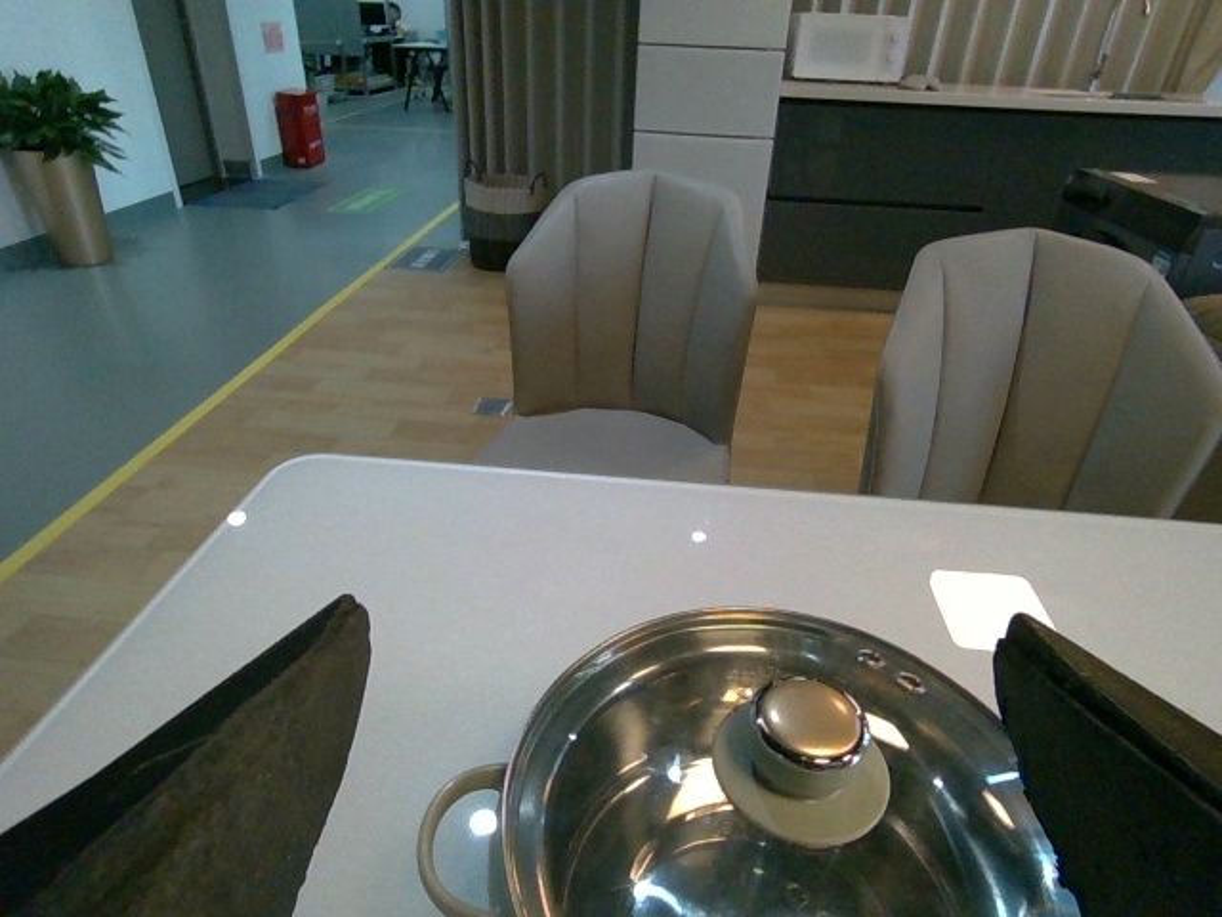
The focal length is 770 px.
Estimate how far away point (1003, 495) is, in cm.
123.1
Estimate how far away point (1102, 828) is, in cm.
8.1
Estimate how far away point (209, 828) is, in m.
0.068
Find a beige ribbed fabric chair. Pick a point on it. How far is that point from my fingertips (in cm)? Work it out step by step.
Where the fingertips would meet: pixel (676, 631), depth: about 10.2 cm
Beige ribbed fabric chair: pixel (634, 308), depth: about 153.7 cm
Forward = object depth - fingertip depth = 153.7 - 10.2 = 143.5 cm
Right of the fingertips: about 4.2 cm
Down from the fingertips: about -34.7 cm
Total distance = sqrt(forward^2 + right^2 + down^2) = sqrt(143.5^2 + 4.2^2 + (-34.7)^2) = 147.7 cm
